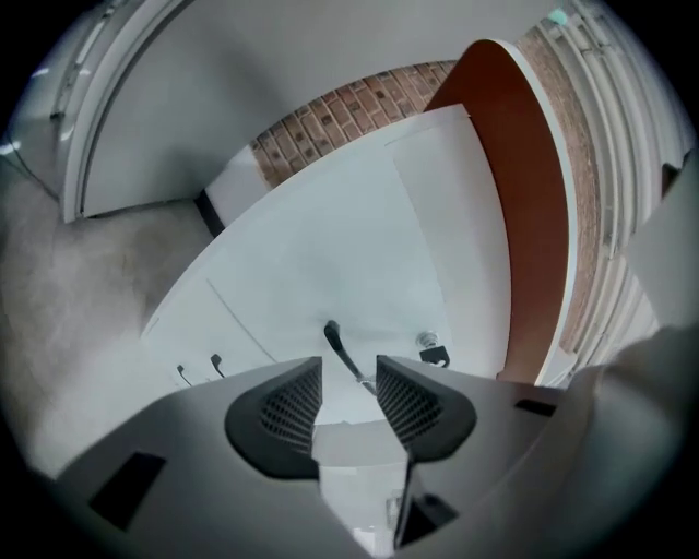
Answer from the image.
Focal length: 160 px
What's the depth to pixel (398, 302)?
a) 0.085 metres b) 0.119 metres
b) 0.119 metres
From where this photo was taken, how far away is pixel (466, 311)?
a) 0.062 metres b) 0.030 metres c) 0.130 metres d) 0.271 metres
c) 0.130 metres
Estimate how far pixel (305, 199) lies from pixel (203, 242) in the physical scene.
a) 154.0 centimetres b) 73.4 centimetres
b) 73.4 centimetres
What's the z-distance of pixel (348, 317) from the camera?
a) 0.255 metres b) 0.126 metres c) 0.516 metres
b) 0.126 metres
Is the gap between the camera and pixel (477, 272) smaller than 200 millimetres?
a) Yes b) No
a) Yes
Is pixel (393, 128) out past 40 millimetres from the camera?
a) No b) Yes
b) Yes
